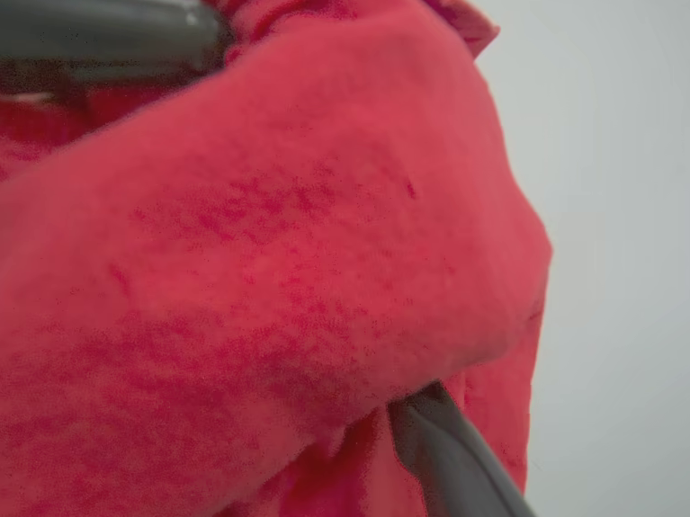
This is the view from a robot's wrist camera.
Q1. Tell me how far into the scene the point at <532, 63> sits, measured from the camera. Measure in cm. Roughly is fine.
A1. Approximately 60 cm

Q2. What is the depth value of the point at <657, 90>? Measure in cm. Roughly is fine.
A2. Approximately 52 cm

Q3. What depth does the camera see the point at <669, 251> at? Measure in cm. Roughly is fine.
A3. Approximately 52 cm

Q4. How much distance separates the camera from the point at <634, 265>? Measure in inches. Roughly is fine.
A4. Approximately 21 in

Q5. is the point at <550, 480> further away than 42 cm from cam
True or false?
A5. True

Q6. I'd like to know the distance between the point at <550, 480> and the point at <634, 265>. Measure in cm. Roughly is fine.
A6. Approximately 32 cm

